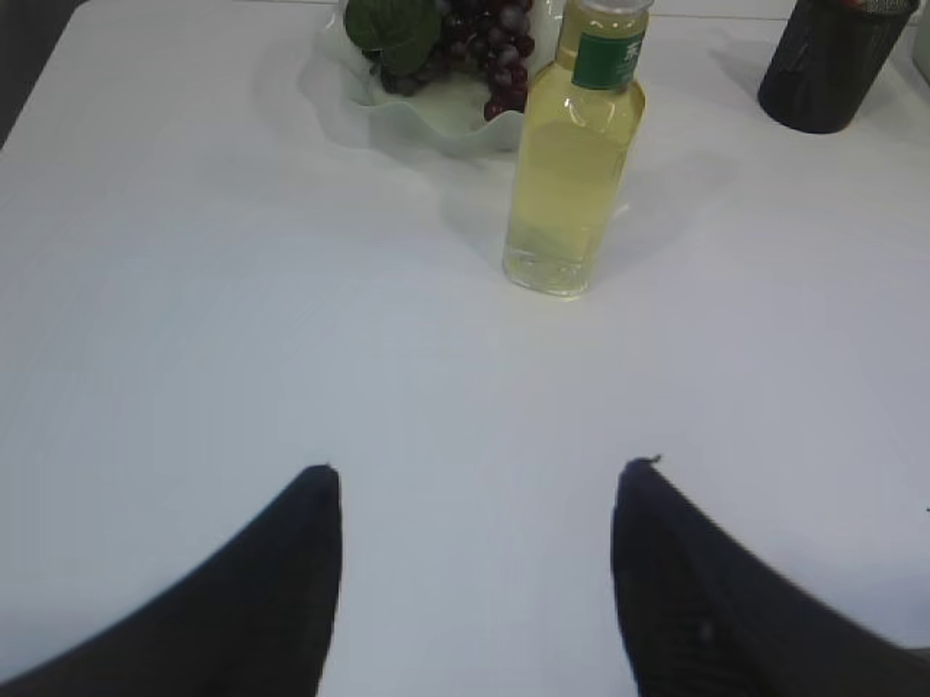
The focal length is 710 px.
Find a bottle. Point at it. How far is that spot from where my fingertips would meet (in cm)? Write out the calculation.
Where the fingertips would meet: pixel (478, 513), depth: about 12.0 cm
Bottle: pixel (586, 105), depth: about 35.7 cm
Ahead = object depth - fingertip depth = 35.7 - 12.0 = 23.7 cm
Right of the fingertips: about 5.8 cm
Down from the fingertips: about -14.1 cm
Total distance = sqrt(ahead^2 + right^2 + down^2) = sqrt(23.7^2 + 5.8^2 + (-14.1)^2) = 28.2 cm
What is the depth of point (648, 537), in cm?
10.0
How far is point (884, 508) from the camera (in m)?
0.385
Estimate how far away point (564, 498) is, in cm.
37.0
